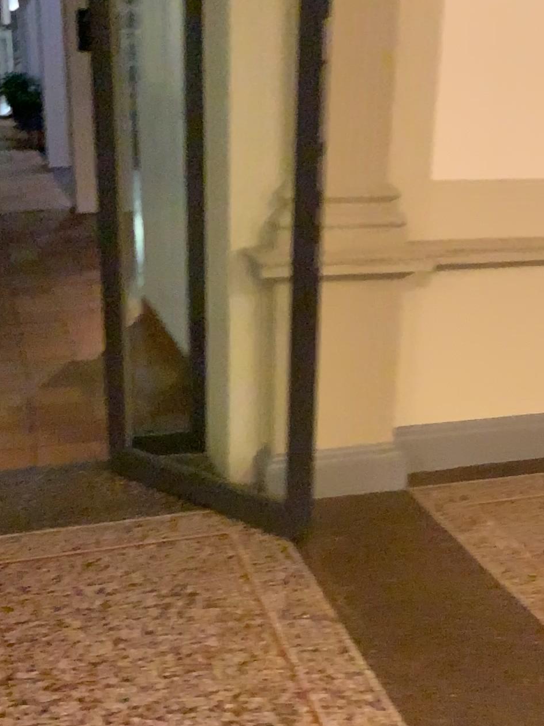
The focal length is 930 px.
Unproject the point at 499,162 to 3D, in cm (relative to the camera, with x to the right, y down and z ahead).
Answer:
(83, -73, 336)

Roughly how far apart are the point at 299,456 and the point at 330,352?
1.56ft

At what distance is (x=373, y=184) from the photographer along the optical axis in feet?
10.5

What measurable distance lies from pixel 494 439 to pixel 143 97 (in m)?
2.62

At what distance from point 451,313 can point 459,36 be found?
987 mm

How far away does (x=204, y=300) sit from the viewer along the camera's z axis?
3292 millimetres

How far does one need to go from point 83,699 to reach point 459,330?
1990mm

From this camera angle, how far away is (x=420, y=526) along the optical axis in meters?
3.13

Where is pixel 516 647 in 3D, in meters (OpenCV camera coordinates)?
(0.65, 0.76, 2.44)

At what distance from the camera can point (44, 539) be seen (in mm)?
2959

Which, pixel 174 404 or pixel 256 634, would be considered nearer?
pixel 256 634

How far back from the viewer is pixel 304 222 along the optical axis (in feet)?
8.91

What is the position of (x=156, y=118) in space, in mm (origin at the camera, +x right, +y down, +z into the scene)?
(-597, -1265, 4845)

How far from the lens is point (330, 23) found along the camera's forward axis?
2924 millimetres

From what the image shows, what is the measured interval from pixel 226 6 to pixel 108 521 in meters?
1.71

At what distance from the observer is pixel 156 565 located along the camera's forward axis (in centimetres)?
282

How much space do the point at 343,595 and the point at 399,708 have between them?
52 cm

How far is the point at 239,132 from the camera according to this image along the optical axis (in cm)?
303

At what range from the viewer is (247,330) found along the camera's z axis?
124 inches
